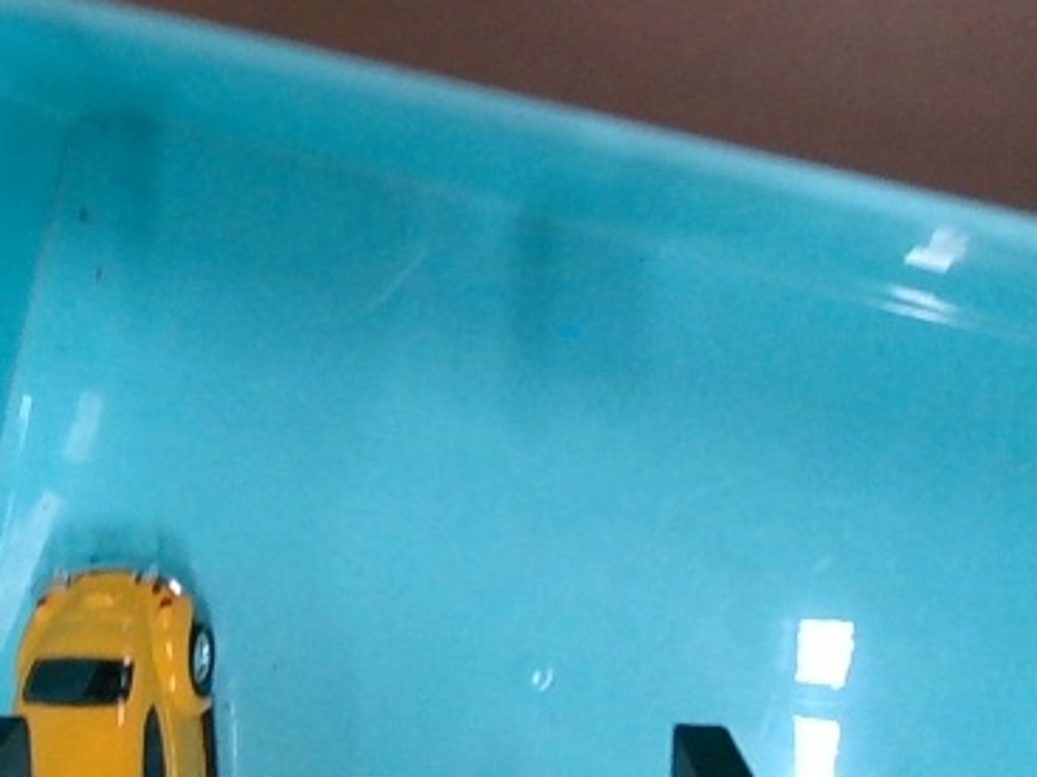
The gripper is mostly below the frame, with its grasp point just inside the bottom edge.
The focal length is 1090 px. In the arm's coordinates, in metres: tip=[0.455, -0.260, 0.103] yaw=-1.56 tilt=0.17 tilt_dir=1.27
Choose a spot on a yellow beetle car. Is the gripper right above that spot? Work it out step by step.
Yellow beetle car: pixel (116, 657)
Going straight down, the gripper lands at: (452, 566)
Gap right in the picture ~ -0.075 m
Gap up in the picture ~ -0.015 m
Picture right, in the arm's axes = (cos(yaw), sin(yaw)) = (cos(-1.56), sin(-1.56)) = (0.011, -1.000)
Picture up, in the arm's axes = (-sin(yaw), cos(yaw)) = (1.000, 0.011)
Move = gap right * picture right + gap up * picture up = -0.075 * (0.011, -1.000) + (-0.015) * (1.000, 0.011) = (-0.016, 0.075) m
Target = tip + move = (0.455, -0.260) + (-0.016, 0.075) = (0.439, -0.185) m
Length of the move = sqrt((-0.016)**2 + 0.075**2) = 0.077 m
Lined up (within 0.02 m)? 0.077 >= 0.02, so no
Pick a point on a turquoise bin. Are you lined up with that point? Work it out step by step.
Turquoise bin: pixel (548, 432)
Going straight down, the gripper lands at: (452, 566)
Gap right in the picture ~ 0.023 m
Gap up in the picture ~ 0.034 m
Picture right, in the arm's axes = (cos(yaw), sin(yaw)) = (cos(-1.56), sin(-1.56)) = (0.011, -1.000)
Picture up, in the arm's axes = (-sin(yaw), cos(yaw)) = (1.000, 0.011)
Move = gap right * picture right + gap up * picture up = 0.023 * (0.011, -1.000) + 0.034 * (1.000, 0.011) = (0.034, -0.023) m
Target = tip + move = (0.455, -0.260) + (0.034, -0.023) = (0.489, -0.283) m
Length of the move = sqrt(0.034**2 + (-0.023)**2) = 0.041 m
Lined up (within 0.02 m)? 0.041 >= 0.02, so no
